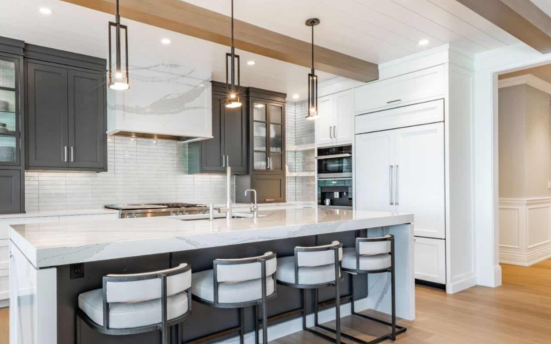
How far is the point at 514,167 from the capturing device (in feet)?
20.4

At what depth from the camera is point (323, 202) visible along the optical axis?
578 centimetres

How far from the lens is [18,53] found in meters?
3.70

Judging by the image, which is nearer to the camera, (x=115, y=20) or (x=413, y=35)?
(x=115, y=20)

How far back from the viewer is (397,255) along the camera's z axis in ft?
11.7

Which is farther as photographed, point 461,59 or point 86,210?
point 461,59

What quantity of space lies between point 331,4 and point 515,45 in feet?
8.02

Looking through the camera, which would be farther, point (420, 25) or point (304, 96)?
point (304, 96)

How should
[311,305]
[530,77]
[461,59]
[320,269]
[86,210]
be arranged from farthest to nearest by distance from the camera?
[530,77]
[461,59]
[86,210]
[311,305]
[320,269]

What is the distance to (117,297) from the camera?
1593 mm

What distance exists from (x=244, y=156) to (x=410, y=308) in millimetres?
3228

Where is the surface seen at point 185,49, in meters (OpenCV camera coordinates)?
(-0.99, -1.32, 4.25)

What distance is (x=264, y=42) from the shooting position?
3811mm

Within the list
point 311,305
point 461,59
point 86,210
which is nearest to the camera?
point 311,305

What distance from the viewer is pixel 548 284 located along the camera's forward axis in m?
4.96

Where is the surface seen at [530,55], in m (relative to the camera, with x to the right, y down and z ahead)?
(2.63, -1.21, 4.63)

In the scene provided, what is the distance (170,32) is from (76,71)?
126 centimetres

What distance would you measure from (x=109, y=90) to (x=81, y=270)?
9.51 feet

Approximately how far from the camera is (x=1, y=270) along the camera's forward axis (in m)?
3.38

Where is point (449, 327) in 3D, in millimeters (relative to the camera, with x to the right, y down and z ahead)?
(1399, 1284, 3371)

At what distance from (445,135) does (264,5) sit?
2.44 m

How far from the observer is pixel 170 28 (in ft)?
10.6

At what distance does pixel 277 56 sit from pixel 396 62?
1687 millimetres
